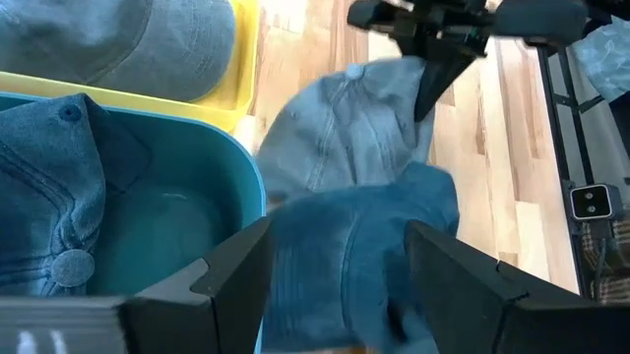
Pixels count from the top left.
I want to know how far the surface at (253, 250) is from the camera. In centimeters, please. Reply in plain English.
The depth is 7.9 cm.

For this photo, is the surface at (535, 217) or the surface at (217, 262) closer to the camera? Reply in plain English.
The surface at (217, 262), by the look of it.

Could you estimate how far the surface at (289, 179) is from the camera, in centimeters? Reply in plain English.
Its depth is about 28.7 cm.

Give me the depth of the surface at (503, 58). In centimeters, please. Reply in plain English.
Depth: 50.2 cm.

